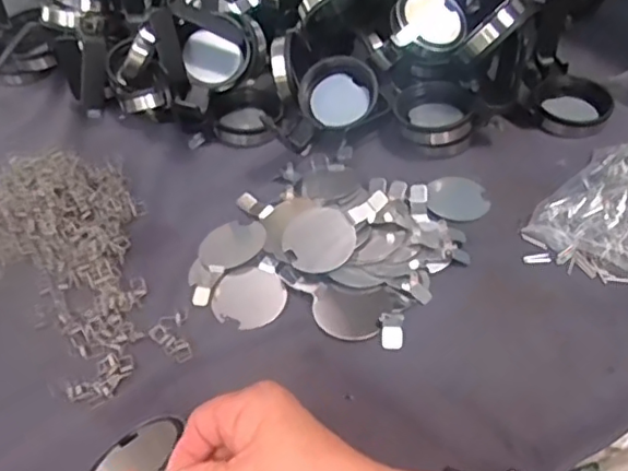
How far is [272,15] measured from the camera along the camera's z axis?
2.211 ft

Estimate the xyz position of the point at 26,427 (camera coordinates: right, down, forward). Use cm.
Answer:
(-18.3, 12.3, 42.6)

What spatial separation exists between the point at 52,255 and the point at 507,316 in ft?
1.130

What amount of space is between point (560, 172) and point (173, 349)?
0.364 m

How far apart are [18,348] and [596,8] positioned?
0.663m

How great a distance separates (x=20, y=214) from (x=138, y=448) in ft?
0.759

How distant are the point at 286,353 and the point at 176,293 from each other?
103mm

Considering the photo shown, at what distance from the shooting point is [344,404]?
16.77 inches

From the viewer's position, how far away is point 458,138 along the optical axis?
0.585m

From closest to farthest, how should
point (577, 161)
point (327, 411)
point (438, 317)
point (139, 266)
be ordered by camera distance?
1. point (327, 411)
2. point (438, 317)
3. point (139, 266)
4. point (577, 161)

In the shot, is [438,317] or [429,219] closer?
[438,317]

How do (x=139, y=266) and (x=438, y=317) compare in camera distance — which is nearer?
(x=438, y=317)

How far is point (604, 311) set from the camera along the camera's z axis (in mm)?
467

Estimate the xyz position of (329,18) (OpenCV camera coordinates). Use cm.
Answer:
(1.5, -20.9, 64.0)

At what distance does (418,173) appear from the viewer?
1.932ft

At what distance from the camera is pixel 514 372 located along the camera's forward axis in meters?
0.436

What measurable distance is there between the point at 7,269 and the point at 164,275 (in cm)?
12.5

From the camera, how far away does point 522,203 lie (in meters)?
0.545

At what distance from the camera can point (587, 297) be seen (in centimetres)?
47.4

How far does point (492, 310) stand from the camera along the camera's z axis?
472 millimetres

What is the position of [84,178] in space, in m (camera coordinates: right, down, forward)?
(-0.189, -0.047, 0.552)

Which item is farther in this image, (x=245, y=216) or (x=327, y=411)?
(x=245, y=216)

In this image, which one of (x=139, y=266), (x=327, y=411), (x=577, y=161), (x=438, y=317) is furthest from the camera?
(x=577, y=161)
